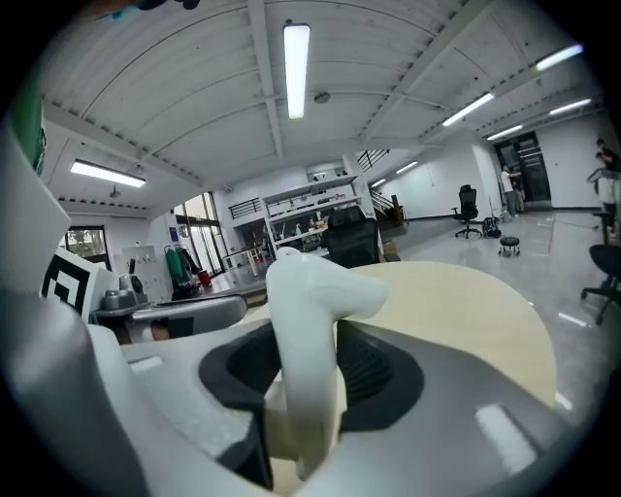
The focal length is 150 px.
**Question:** Give the 3D distance separating the spot at [360, 130] and the spot at [267, 149].
A) 1.2 metres B) 2.0 metres
**Answer:** B

**Question:** Compared with the spot at [388, 176], is the spot at [334, 118] farther from the camera?
A) Yes B) No
**Answer:** B

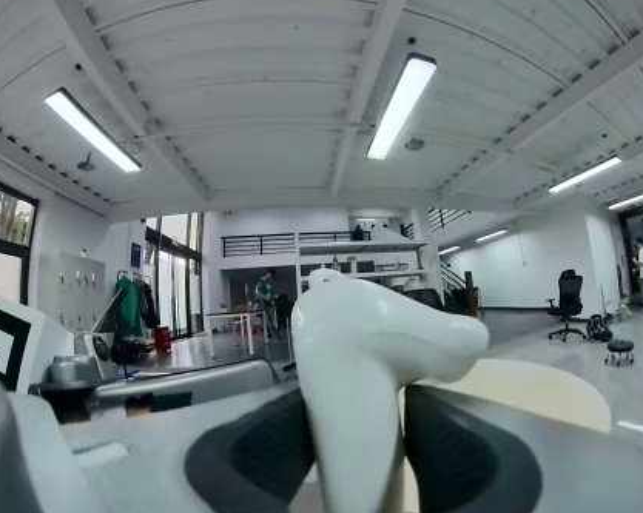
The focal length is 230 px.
**Question:** Give the 3D distance separating the spot at [467, 79] and the spot at [188, 315].
A) 7.5 metres B) 14.6 metres C) 3.8 metres D) 28.5 metres
**Answer:** A

**Question:** Compared with the spot at [265, 230], is the spot at [467, 79] farther from the camera?
A) Yes B) No
**Answer:** B

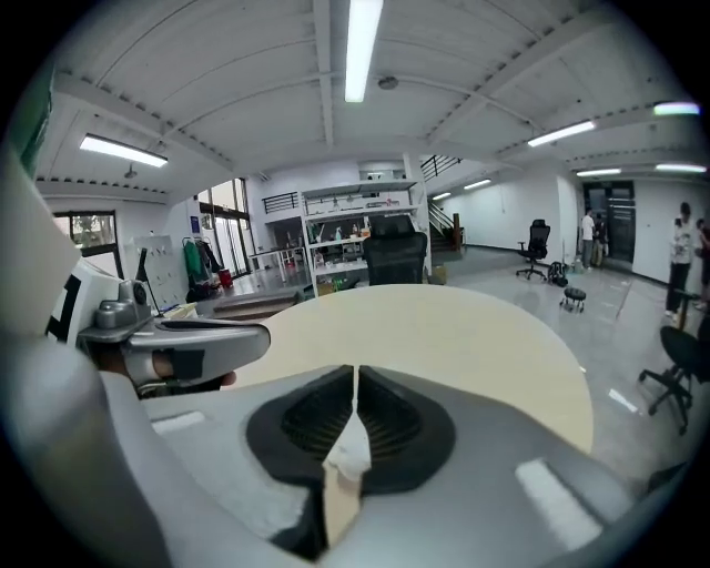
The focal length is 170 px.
**Question:** Give the 3D distance separating the spot at [450, 322] and the spot at [322, 220].
A) 3.9 metres B) 2.6 metres
**Answer:** B

**Question:** Compared with the spot at [450, 304], is the spot at [313, 148] farther from the camera?
A) No B) Yes
**Answer:** B

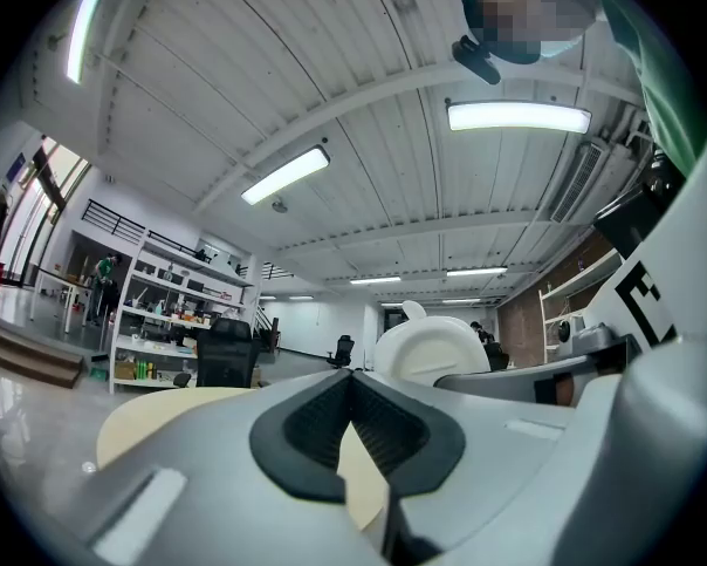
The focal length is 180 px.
**Question:** Give the 3D distance separating the spot at [369, 185] and the spot at [428, 134].
A) 0.6 metres B) 0.9 metres
**Answer:** B

**Question:** Compared with the spot at [466, 219], is the spot at [292, 230] farther from the camera?
A) Yes B) No
**Answer:** A

